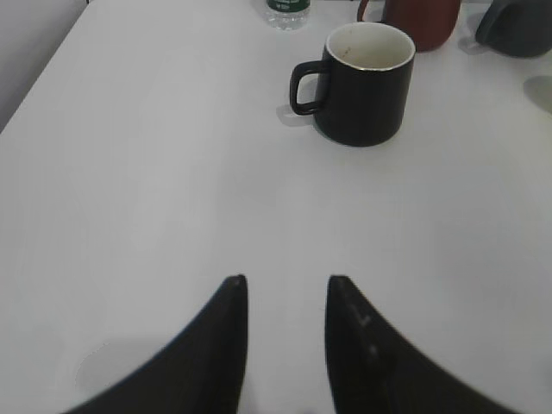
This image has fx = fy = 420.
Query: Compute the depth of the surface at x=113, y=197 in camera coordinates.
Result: 0.367 meters.
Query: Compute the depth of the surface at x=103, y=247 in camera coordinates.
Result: 0.333 meters.
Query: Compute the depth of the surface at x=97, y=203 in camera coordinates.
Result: 0.362 meters.
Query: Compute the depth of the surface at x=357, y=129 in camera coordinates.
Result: 0.397 meters.
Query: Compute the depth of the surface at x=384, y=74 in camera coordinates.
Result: 0.361 meters.
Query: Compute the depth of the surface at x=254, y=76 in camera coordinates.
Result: 0.498 meters.
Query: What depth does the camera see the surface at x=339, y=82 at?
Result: 0.377 meters.
